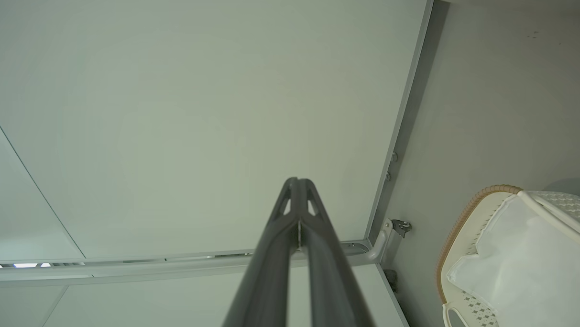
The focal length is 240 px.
If I'm looking through this camera, how far away is the spot at pixel (534, 133), in inches? Roughly is fine.
Answer:
16 inches
If I'm looking through this camera, how far away is the spot at pixel (335, 97), in inches? Roughly is fine.
Answer:
27 inches
If I'm looking through this camera, how far away is the spot at pixel (408, 151), in inches? Roughly is fine.
Answer:
32 inches
If I'm looking through this camera, how far away is the spot at pixel (238, 140), in inches? Roughly is fine.
Answer:
28 inches
If I'm looking through this camera, how far away is the spot at pixel (498, 246), in inches? Roughly is fine.
Answer:
16 inches
If I'm looking through this camera, how far away is the spot at pixel (550, 277), in inches? Roughly is fine.
Answer:
14 inches
